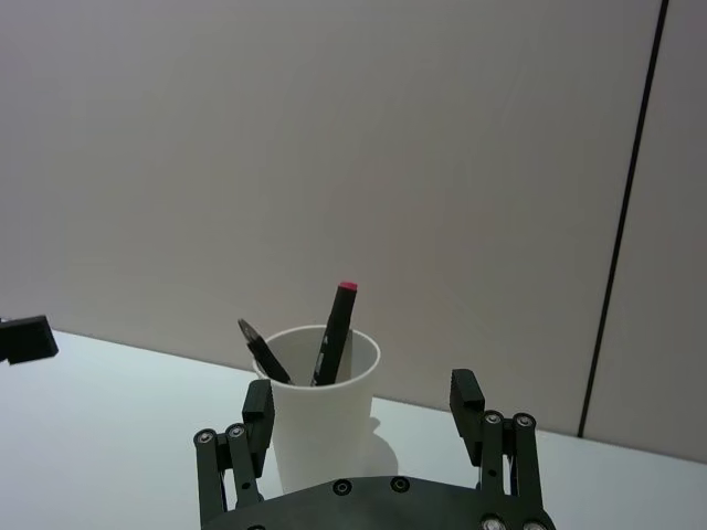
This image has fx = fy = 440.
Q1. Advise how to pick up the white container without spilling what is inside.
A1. Grip it gently around its sides and keep it upright while lifting.

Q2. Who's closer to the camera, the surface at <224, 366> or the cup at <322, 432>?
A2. It looks like the cup at <322, 432> is nearer.

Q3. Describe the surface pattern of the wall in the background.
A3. Plain, with a dark line

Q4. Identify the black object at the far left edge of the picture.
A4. It is a black, blocky object only partly in view, which can't be identified for certain.

